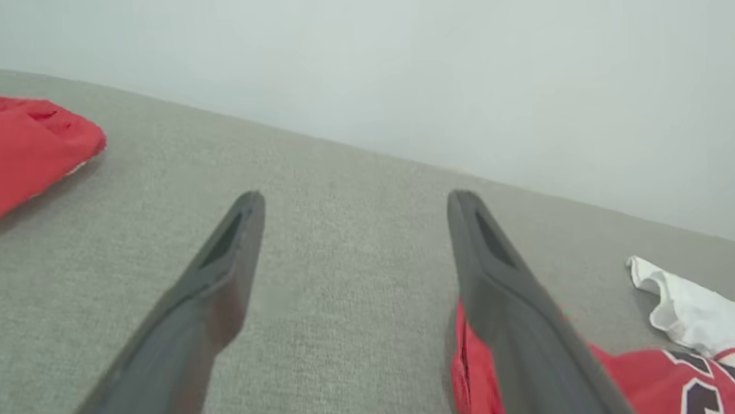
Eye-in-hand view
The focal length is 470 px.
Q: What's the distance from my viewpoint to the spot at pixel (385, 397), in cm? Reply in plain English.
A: The camera sees the spot at pixel (385, 397) at a depth of 23.0 centimeters.
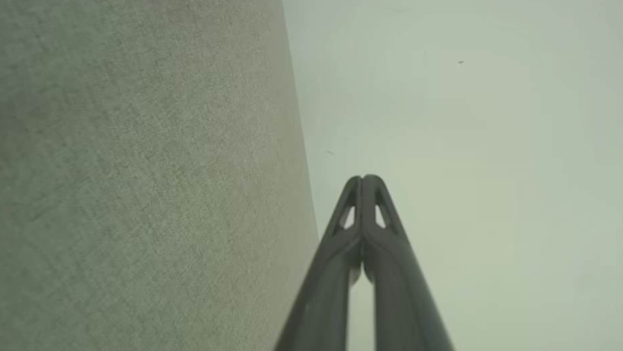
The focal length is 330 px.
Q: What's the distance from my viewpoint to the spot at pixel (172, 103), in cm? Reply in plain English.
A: The camera sees the spot at pixel (172, 103) at a depth of 18.9 centimeters.
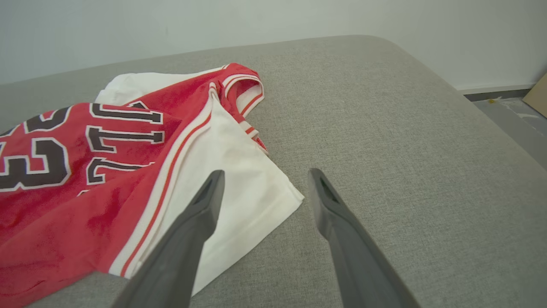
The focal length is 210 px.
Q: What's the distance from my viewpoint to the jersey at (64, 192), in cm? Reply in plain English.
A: The camera sees the jersey at (64, 192) at a depth of 18.1 centimeters.
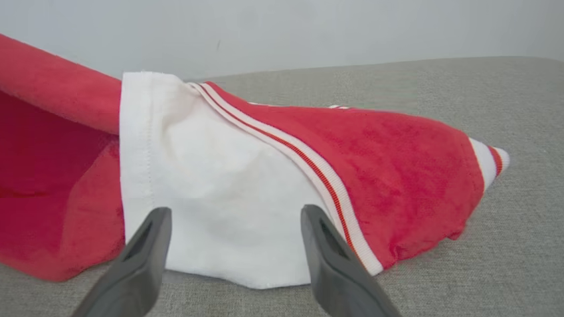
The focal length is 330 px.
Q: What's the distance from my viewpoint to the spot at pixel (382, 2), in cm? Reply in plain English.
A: The camera sees the spot at pixel (382, 2) at a depth of 55.6 centimeters.
